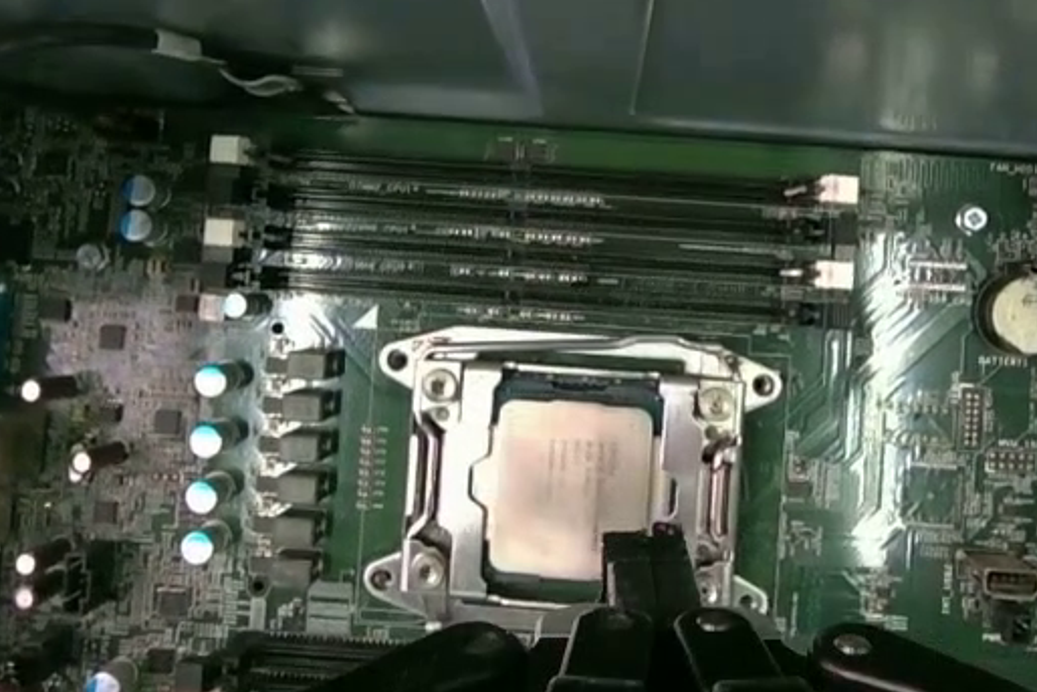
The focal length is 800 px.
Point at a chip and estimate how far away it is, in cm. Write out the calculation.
Pixel: (565, 477)
Endpoints: (474, 484), (651, 495)
Apparent size = sqrt((651 - 474)^2 + (495 - 484)^2) = 177 px
Physical size: about 4.4 cm
Distance = focal length * physical size / apparent size = 800 * 4.4 / 177 = 19.9 cm
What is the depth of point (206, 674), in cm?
18.6
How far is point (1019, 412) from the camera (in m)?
0.21
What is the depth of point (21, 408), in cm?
19.7
